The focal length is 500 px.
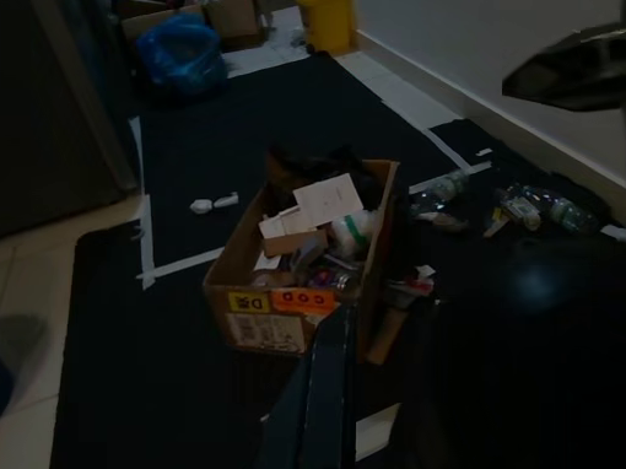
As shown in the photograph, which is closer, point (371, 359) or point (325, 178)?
point (371, 359)

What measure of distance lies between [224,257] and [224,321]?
126 millimetres

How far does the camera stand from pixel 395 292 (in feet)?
3.51

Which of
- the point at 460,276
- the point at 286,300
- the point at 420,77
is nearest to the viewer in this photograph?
the point at 286,300

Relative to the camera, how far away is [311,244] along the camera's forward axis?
41.50 inches

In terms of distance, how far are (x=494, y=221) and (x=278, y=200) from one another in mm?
538

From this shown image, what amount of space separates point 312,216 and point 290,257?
0.10 metres

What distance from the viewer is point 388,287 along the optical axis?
1.08 metres

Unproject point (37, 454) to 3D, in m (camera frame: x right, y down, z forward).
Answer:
(-0.496, 0.398, 0.943)

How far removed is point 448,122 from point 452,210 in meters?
0.52

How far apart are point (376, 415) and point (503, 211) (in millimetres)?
636

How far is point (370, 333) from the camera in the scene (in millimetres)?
1005

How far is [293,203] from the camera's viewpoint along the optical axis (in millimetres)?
1180

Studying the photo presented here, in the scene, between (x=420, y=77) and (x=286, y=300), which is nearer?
(x=286, y=300)

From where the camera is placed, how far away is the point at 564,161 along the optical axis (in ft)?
4.18

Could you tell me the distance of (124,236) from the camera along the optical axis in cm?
144.3

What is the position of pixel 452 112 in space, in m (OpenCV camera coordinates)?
(0.498, -0.437, 1.737)

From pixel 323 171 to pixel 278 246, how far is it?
0.21 meters

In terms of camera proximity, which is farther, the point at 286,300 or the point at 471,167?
the point at 471,167

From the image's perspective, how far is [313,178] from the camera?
3.816 feet

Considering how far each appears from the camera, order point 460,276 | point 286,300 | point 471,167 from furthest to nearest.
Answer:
point 471,167 → point 460,276 → point 286,300

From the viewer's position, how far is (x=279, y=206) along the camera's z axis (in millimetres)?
1202

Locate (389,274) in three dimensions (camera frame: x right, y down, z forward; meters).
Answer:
(0.176, 0.091, 1.132)
